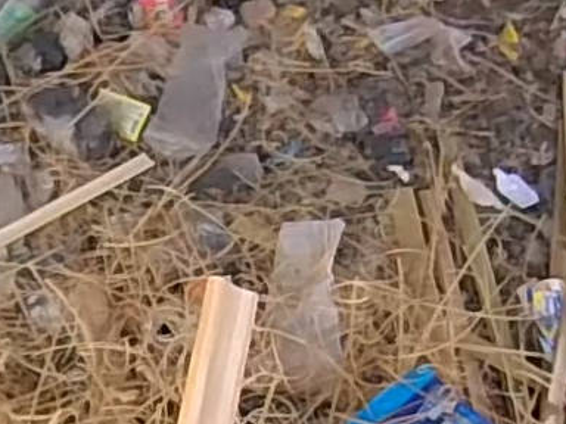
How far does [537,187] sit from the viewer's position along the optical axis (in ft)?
4.151

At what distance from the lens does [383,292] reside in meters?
1.065

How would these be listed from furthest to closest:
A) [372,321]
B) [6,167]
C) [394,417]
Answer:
[6,167]
[372,321]
[394,417]

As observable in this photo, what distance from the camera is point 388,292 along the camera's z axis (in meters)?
1.062

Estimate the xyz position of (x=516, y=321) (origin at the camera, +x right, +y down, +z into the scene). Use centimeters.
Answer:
(29.5, 14.0, 107.8)

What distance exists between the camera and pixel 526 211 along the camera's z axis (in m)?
1.233

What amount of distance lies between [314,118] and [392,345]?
17.75 inches

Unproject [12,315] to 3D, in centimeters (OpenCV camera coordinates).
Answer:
(-33.5, 12.9, 104.1)

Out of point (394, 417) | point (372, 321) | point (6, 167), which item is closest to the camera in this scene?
point (394, 417)

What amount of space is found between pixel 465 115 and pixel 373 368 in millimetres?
511

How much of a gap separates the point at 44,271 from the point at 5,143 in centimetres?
27.4

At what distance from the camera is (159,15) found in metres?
1.454

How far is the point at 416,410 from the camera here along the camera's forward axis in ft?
3.047

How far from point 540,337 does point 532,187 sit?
0.911 ft

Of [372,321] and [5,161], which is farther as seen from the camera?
[5,161]

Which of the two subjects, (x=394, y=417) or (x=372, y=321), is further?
(x=372, y=321)

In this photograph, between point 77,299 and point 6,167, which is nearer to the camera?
point 77,299

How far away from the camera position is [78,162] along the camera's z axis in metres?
1.199

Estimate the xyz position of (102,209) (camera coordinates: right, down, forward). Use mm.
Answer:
(-247, -2, 1167)

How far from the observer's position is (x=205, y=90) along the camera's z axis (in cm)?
131.9

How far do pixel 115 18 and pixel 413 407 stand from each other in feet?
2.736

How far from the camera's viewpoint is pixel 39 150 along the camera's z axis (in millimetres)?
1233

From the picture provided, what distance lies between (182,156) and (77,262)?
22.9 cm
